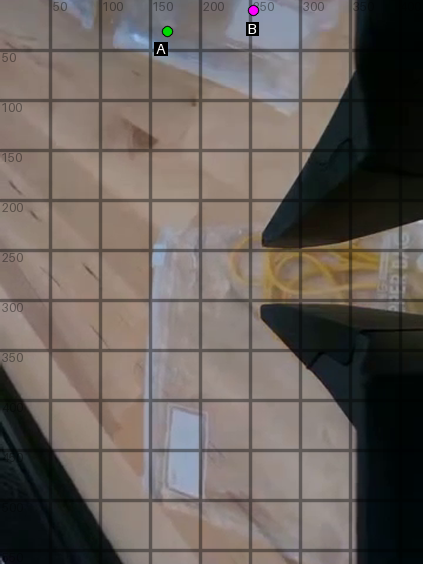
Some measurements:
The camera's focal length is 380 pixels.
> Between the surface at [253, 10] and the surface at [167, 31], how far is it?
64 mm
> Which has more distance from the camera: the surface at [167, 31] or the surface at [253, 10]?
the surface at [167, 31]
